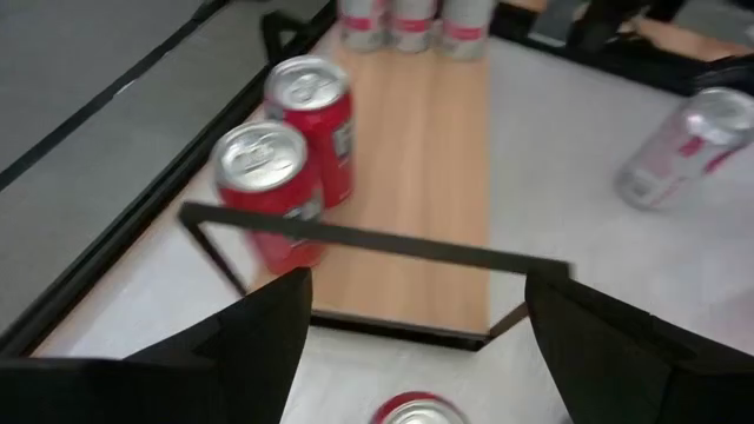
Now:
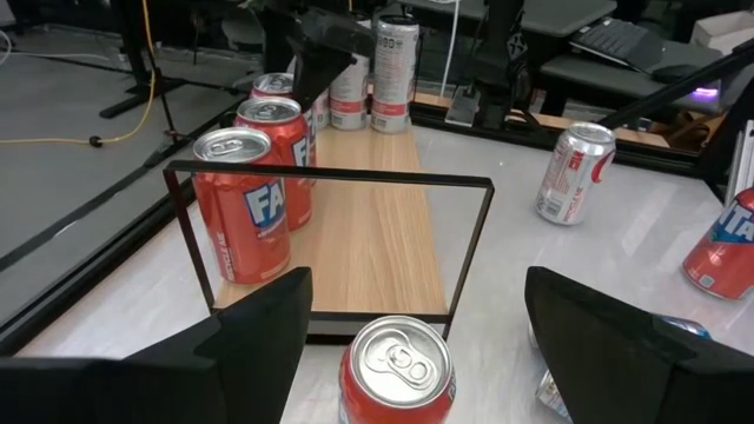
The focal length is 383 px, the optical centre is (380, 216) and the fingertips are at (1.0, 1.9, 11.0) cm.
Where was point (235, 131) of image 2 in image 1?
[263, 125]
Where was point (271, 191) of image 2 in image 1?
[303, 208]
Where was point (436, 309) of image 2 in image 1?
[477, 328]
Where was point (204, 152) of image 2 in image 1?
[230, 166]
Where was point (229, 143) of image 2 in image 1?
[256, 148]
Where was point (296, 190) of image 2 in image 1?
[336, 173]
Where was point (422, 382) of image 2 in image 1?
out of view
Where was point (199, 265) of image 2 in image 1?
[219, 258]
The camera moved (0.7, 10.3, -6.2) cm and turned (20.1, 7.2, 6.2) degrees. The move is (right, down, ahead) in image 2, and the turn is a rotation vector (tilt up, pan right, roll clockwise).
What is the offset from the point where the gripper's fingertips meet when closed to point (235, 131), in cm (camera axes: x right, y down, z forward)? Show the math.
Match in image 1: (263, 125)
Lens distortion: small
With the camera's turn undone = (263, 125) rotated by (-20.1, -7.2, -6.2) degrees = (208, 276)
Disparity in y = 276 - 131 = 145 px
Pixels from centre = 276 - 216 = 60 px
Depth = (focal length * move down - pixels from centre * move ahead) / disparity = (383 * 10.3 - 60 * (-6.2)) / 145 = (3944.9 - (-372)) / 145 = 4316.9 / 145 = 29.8 cm
Right of the camera ≈ -11.4 cm
Down from the camera ≈ -6.6 cm
From the fingertips = (right, down, depth) - fingertips = (-11.4, -6.6, 29.8) - (1.0, 1.9, 11.0) = (-12.4, -8.5, 18.8) cm
Would closing now pinch that exact spot? no
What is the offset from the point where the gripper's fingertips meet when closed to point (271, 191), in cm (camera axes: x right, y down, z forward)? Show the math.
Match in image 1: (303, 208)
Lens distortion: small
With the camera's turn undone = (303, 208) rotated by (-20.1, -7.2, -6.2) degrees = (252, 362)
Disparity in y = 362 - 191 = 171 px
Pixels from centre = 362 - 216 = 146 px
Depth = (focal length * move down - pixels from centre * move ahead) / disparity = (383 * 10.3 - 146 * (-6.2)) / 171 = (3944.9 - (-905.2)) / 171 = 4850.1 / 171 = 28.4 cm
Right of the camera = (x - centre x) * depth / focal length = (271 - 380) * 28.4 / 383 = -8.1 cm
Down from the camera = (y - centre y) * depth / focal length = (191 - 216) * 28.4 / 383 = -1.9 cm
From the fingertips = (right, down, depth) - fingertips = (-8.1, -1.9, 28.4) - (1.0, 1.9, 11.0) = (-9.1, -3.8, 17.4) cm
Would closing now pinch that exact spot? no
